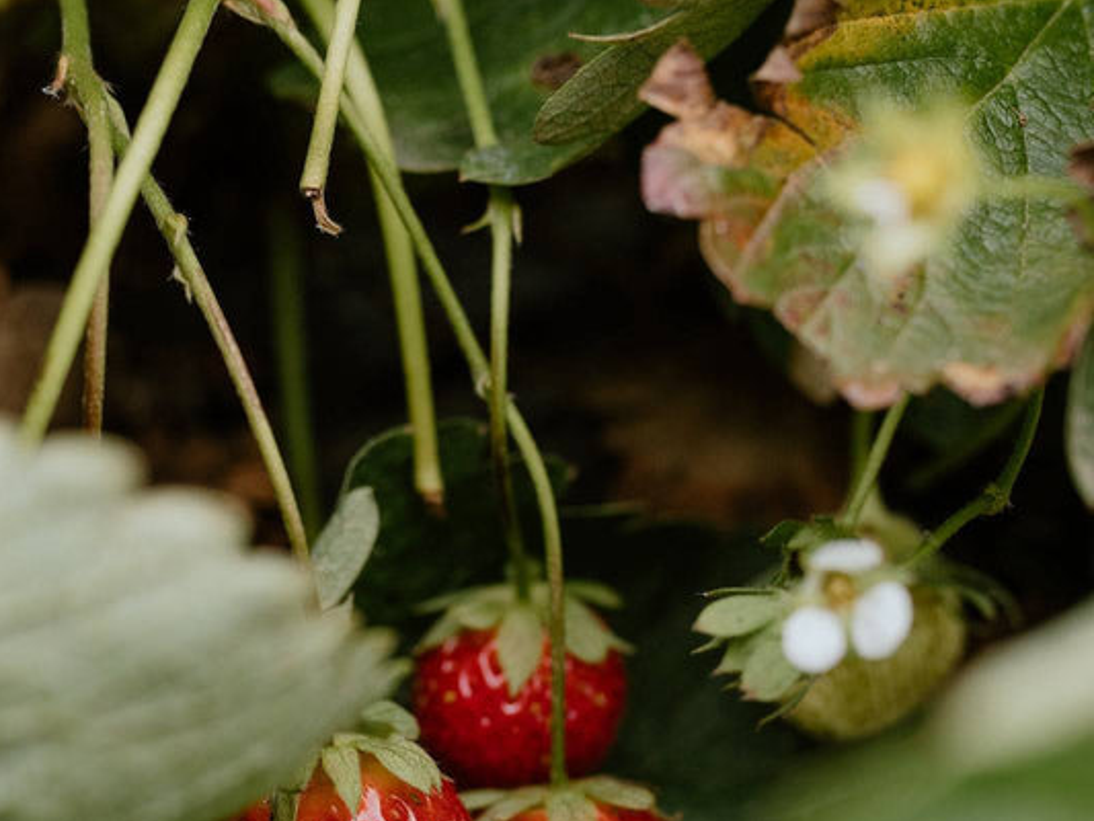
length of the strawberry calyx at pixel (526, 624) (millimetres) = 25
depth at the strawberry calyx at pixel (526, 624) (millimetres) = 269
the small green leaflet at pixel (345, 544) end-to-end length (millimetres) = 13
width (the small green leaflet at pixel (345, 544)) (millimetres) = 6
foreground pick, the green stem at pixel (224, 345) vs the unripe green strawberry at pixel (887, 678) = green stem
